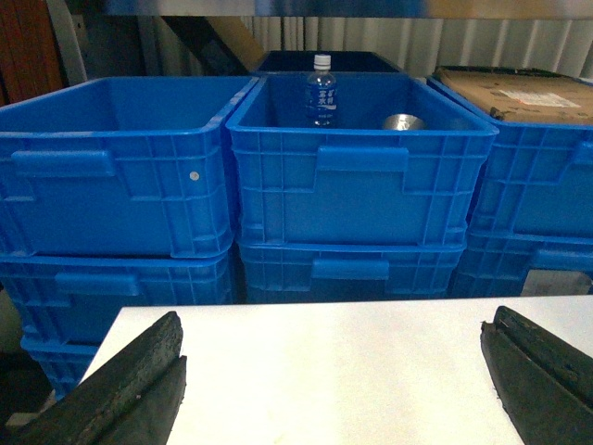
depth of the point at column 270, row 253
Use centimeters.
The point at column 270, row 253 sits about 50.4 cm away.
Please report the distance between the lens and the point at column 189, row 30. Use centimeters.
112.2 cm from the camera.
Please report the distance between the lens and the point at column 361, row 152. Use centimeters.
The camera is 41.4 cm from the point at column 361, row 152.
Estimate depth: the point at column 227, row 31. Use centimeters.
Close to 125.7 cm.
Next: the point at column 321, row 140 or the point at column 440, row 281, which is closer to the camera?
That's the point at column 321, row 140.
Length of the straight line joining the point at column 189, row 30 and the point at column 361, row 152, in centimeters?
They're about 97.1 cm apart.
